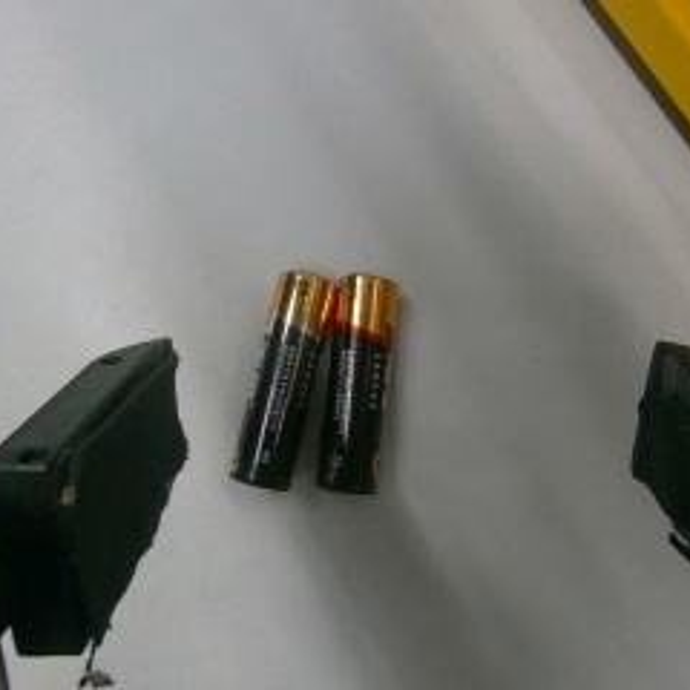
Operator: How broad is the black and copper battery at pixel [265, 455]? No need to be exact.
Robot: 1 centimetre
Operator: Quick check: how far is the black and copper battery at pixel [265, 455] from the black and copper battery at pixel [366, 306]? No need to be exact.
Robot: 4 centimetres
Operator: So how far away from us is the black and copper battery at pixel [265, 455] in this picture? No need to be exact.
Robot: 14 centimetres
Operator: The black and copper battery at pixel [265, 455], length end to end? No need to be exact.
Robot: 5 centimetres
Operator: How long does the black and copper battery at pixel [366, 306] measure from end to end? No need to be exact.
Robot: 5 centimetres
